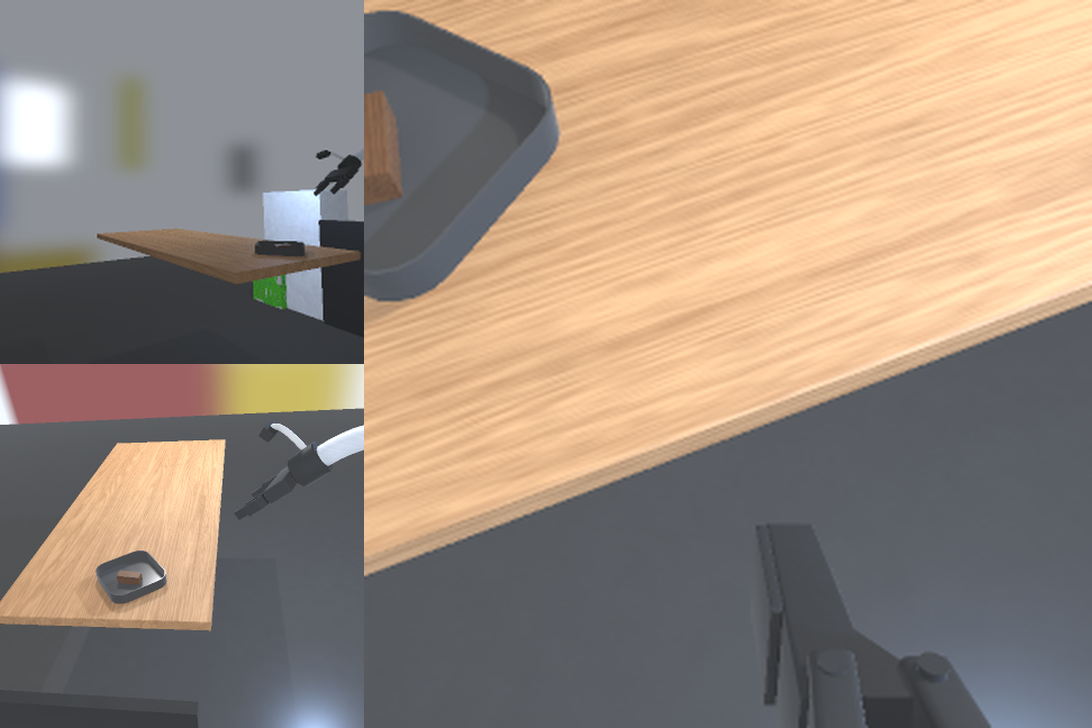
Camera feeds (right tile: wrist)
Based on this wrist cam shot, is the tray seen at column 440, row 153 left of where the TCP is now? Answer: Yes.
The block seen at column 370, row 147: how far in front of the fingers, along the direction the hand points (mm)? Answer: 337 mm.
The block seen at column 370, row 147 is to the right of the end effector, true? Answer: No.
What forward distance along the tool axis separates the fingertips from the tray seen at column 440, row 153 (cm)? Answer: 36.4 cm.
